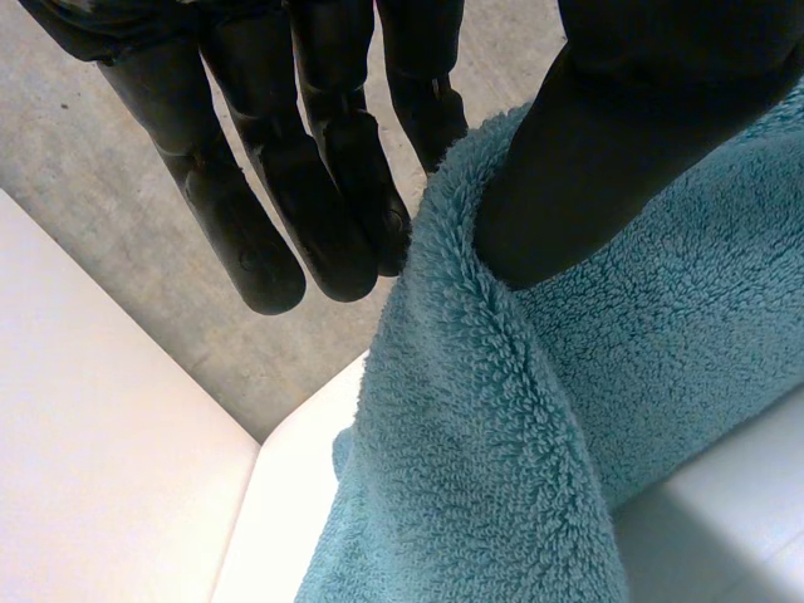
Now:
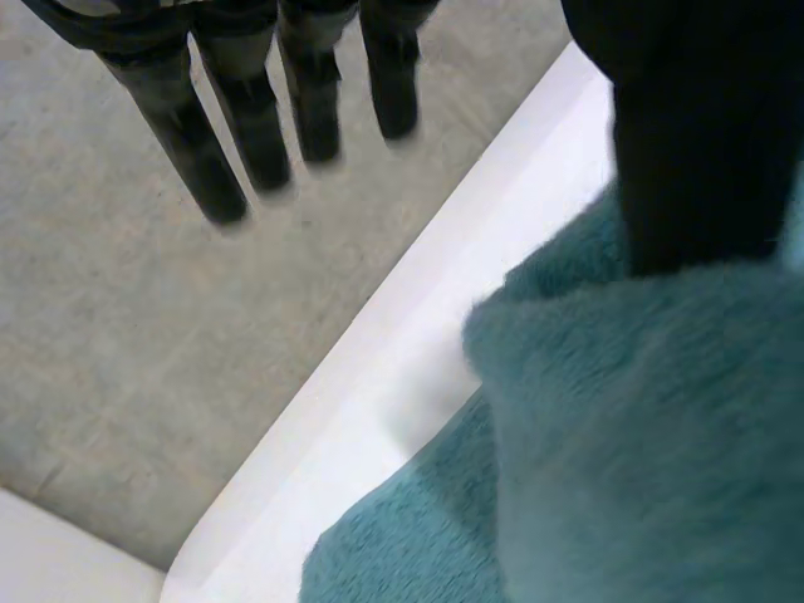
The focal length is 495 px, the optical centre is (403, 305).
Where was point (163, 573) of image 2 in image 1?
[260, 445]
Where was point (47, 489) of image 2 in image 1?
[197, 367]
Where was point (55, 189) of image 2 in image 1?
[243, 165]
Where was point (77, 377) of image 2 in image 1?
[230, 297]
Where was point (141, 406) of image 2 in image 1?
[267, 327]
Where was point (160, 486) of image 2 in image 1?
[267, 385]
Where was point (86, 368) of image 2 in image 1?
[237, 293]
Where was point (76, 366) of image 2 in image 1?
[231, 290]
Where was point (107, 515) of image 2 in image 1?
[230, 395]
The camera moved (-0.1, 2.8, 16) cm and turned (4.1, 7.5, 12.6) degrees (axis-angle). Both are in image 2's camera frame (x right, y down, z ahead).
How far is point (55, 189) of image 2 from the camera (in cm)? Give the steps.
Same point in image 1: (243, 165)
Lens distortion: small
With the camera's turn undone = (243, 165) rotated by (-4.1, -7.5, -12.6) degrees = (147, 242)
Disparity in x = 147 - 55 = 92 px
Pixels from centre = 147 - 403 = -256 px
Depth = (focal length · move right - pixels from centre · move ahead) / disparity = (495 · (-0.1) - (-256) · 16) / 92 = (-49.5 - (-4096)) / 92 = 4046.5 / 92 = 44.0 cm
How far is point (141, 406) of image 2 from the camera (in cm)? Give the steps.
Same point in image 1: (267, 327)
Lens distortion: small
With the camera's turn undone = (267, 327) rotated by (-4.1, -7.5, -12.6) degrees = (206, 402)
Disparity in x = 206 - 141 = 65 px
Pixels from centre = 206 - 403 = -197 px
Depth = (focal length · move right - pixels from centre · move ahead) / disparity = (495 · (-0.1) - (-197) · 16) / 65 = (-49.5 - (-3152)) / 65 = 3102.5 / 65 = 47.7 cm
